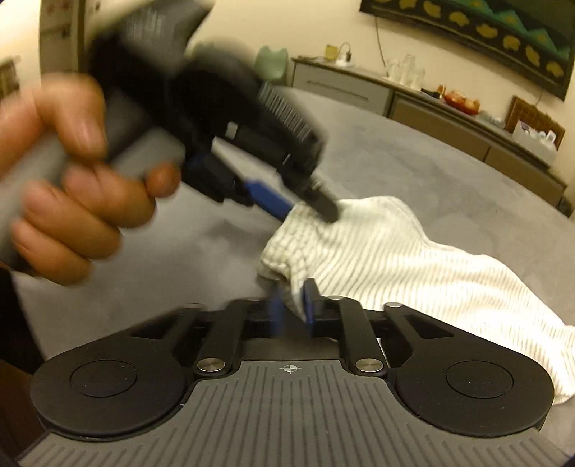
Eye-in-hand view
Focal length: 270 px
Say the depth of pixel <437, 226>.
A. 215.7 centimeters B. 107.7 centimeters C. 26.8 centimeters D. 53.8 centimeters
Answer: C.
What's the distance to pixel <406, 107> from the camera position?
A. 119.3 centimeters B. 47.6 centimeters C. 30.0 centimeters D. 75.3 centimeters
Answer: A.
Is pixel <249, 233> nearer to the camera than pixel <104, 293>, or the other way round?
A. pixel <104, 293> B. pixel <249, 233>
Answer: A.
